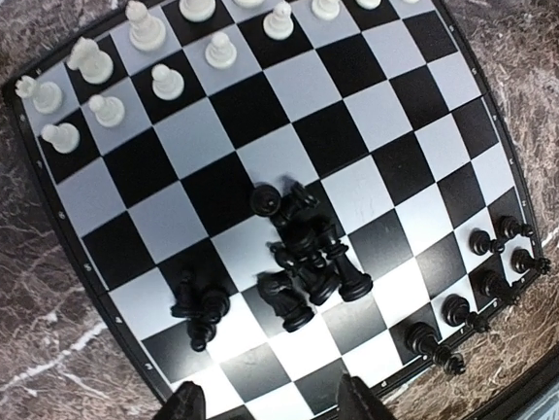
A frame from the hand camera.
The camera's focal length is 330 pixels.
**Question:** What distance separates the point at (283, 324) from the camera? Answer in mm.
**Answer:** I'd estimate 159 millimeters.

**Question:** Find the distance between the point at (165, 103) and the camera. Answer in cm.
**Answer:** Depth: 15.7 centimeters.

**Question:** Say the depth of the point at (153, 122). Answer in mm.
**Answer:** That's 157 millimeters.

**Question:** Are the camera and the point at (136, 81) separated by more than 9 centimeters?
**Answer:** Yes

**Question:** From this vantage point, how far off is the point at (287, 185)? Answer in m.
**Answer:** Somewhere near 0.167 meters.

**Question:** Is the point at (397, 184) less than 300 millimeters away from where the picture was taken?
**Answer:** Yes

